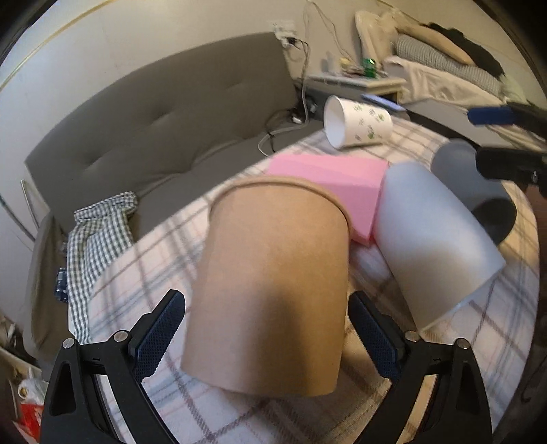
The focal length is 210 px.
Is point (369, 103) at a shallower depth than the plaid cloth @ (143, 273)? no
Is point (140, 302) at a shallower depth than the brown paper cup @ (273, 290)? no
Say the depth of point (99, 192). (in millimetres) roughly 579 millimetres
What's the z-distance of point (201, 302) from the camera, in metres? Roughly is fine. roughly 0.08 metres
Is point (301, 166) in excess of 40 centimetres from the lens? no
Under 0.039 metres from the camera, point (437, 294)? no
